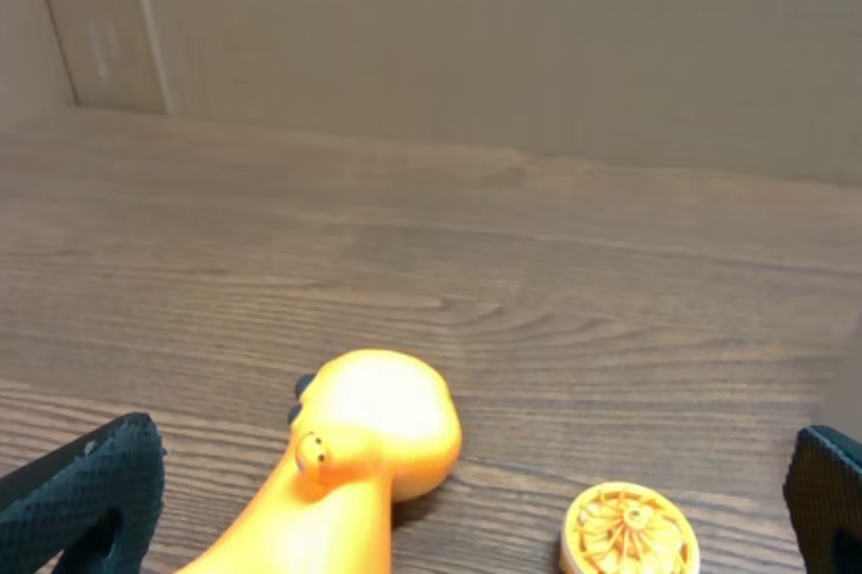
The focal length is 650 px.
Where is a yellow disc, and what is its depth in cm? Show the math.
Location: (625, 527)
Opposite edges: (563, 528), (690, 528)
Apparent size = 690 - 563 = 127 px
Real size ≈ 4.9 cm
Distance = focal length · real size / apparent size = 650 · 4.9 / 127 = 25.1 cm
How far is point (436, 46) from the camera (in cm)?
58.1
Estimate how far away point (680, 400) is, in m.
0.341
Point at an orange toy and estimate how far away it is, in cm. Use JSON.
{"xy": [373, 444], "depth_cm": 23.1}
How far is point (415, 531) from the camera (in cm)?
26.9
